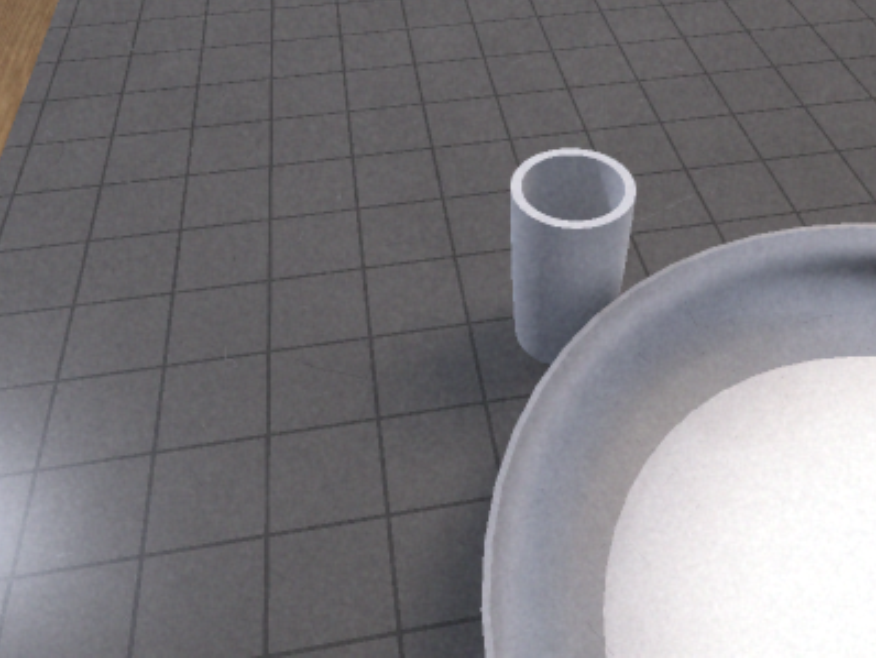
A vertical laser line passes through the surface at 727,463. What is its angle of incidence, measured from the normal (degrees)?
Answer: 0
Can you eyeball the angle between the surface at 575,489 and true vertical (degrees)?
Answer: 57
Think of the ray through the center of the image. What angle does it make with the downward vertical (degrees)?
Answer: 41
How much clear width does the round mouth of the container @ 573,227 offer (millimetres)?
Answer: 33
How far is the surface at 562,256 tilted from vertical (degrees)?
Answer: 1
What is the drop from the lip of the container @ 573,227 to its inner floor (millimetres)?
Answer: 67
